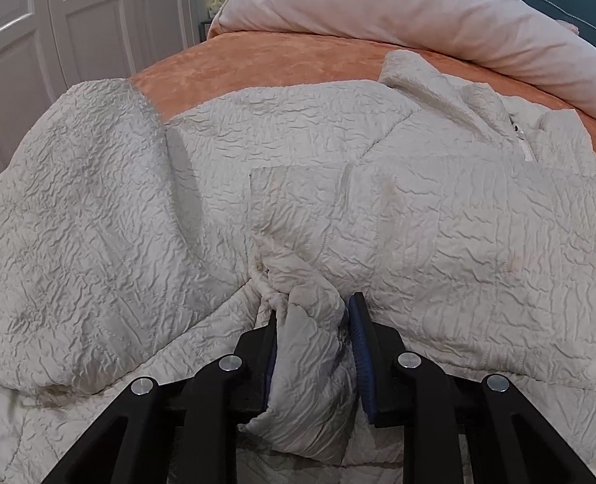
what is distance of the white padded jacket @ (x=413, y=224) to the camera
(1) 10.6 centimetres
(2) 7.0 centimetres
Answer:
(1) 10.6 centimetres
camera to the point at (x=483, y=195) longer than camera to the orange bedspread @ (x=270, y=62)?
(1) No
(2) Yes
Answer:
(1) No
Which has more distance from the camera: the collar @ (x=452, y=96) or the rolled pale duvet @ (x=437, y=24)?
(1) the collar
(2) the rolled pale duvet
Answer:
(2) the rolled pale duvet
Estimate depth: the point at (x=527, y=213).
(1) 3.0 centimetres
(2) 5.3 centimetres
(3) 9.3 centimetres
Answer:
(3) 9.3 centimetres
